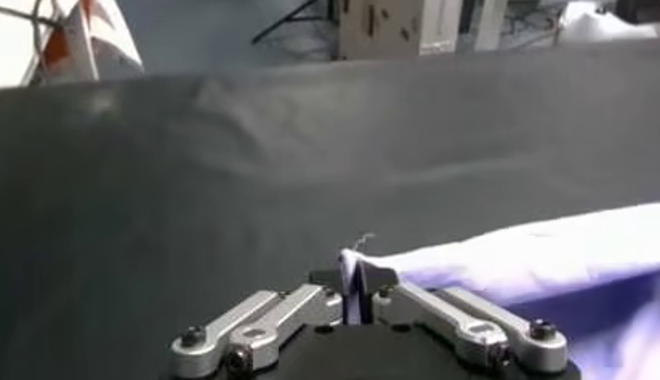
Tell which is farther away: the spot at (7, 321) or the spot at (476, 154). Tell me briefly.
The spot at (476, 154) is more distant.

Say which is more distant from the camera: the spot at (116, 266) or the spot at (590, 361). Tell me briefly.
That's the spot at (116, 266).

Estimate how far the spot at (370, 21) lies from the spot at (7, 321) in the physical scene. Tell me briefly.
roughly 153.4cm

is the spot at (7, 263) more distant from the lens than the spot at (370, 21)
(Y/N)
N

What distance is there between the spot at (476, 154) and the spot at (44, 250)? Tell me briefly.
Roughly 34.5cm in a straight line.

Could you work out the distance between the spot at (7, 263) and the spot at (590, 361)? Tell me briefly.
Somewhere around 36.4cm.

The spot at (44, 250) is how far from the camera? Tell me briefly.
The depth is 36.1cm.

